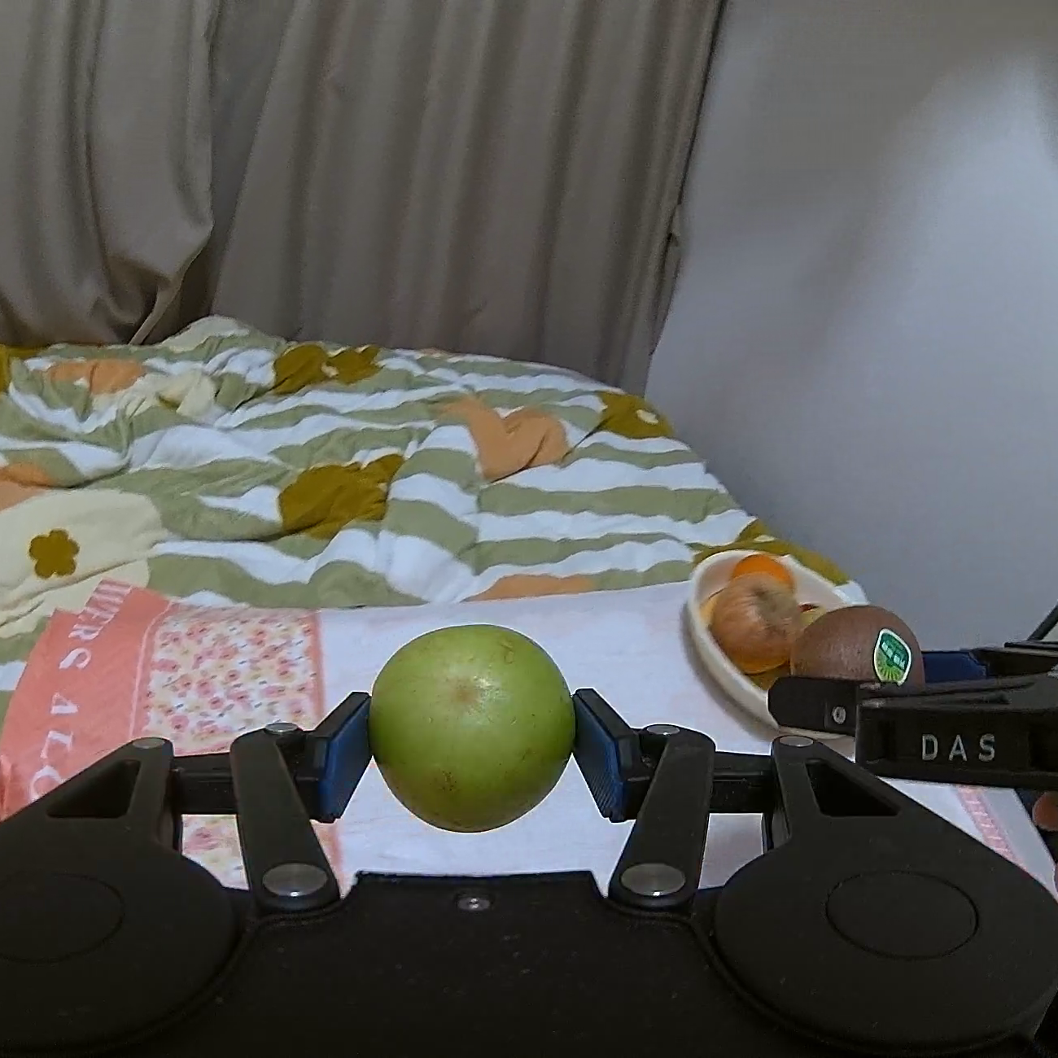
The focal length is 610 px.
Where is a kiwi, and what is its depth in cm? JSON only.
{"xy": [842, 644], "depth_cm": 18.2}
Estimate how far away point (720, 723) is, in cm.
38.1
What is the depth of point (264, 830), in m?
0.072
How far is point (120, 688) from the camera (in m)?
0.310
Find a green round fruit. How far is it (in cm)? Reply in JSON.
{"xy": [472, 710], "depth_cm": 12.3}
